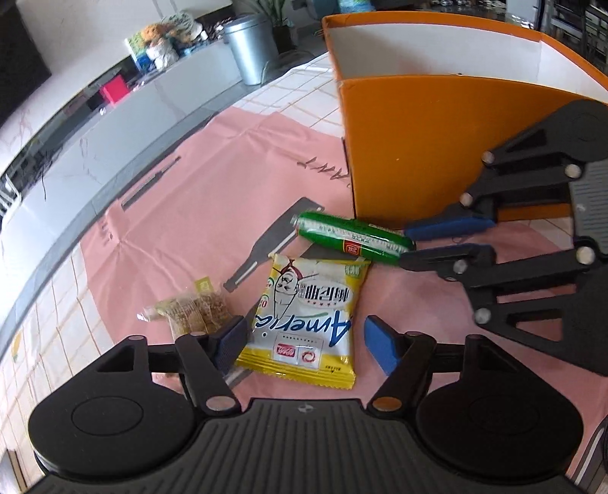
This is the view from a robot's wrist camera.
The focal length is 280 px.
1. Is the breadth of the crinkly yellow foil packet near (x=307, y=315) smaller than 2 cm?
no
